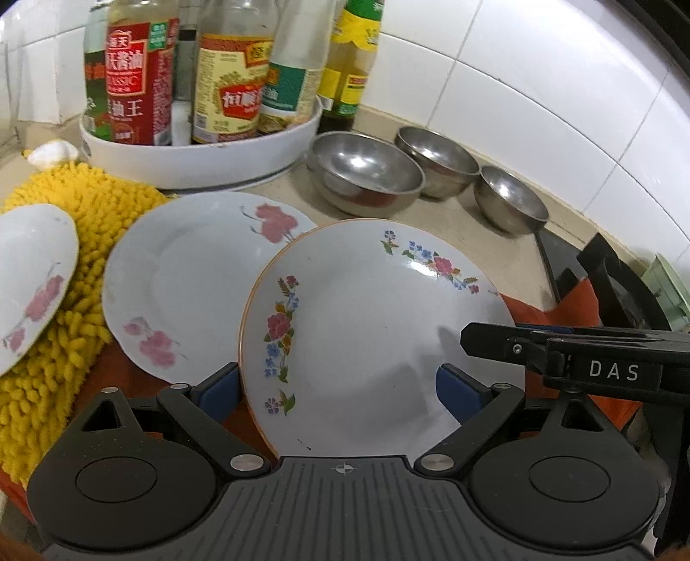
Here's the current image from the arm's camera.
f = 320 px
Query: quick q: the surface at [365, 216] farther from cam than the surface at [402, 261]?
A) Yes B) No
Result: A
Query: quick q: the surface at [335, 27] farther from cam than the surface at [130, 304]?
A) Yes B) No
Result: A
Query: quick q: the surface at [283, 124] farther from cam than the surface at [72, 210]?
A) No B) Yes
Result: B
